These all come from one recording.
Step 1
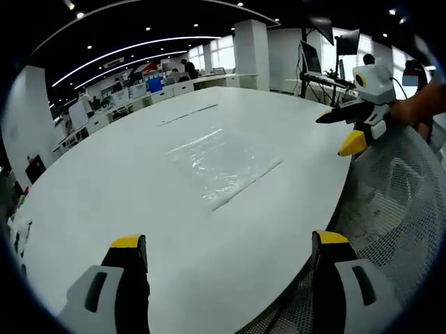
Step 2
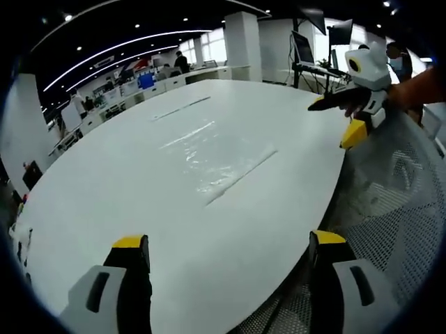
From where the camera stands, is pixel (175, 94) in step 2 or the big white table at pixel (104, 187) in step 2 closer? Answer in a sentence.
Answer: The big white table at pixel (104, 187) in step 2 is closer.
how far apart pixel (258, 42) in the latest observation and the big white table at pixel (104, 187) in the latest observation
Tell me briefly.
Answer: Best guess: 174.6 inches.
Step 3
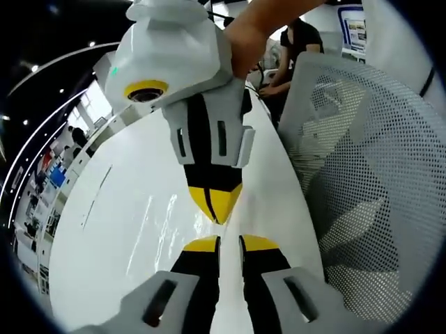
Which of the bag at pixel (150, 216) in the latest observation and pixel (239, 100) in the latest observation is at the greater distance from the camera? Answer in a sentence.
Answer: The bag at pixel (150, 216) in the latest observation is farther.
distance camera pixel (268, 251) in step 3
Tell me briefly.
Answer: Maybe 3.2 inches.
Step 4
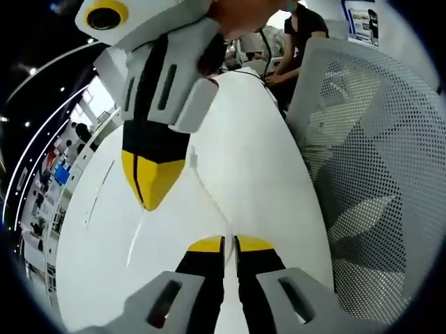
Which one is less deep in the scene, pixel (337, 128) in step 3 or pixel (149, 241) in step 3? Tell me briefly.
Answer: Pixel (337, 128) in step 3, I think.
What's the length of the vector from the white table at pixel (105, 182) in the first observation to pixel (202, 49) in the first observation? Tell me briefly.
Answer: Roughly 282.2 inches in a straight line.
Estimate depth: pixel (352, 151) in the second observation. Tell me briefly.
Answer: Maybe 9.9 inches.
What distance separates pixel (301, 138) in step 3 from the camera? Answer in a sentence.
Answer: The camera is 8.8 inches from pixel (301, 138) in step 3.
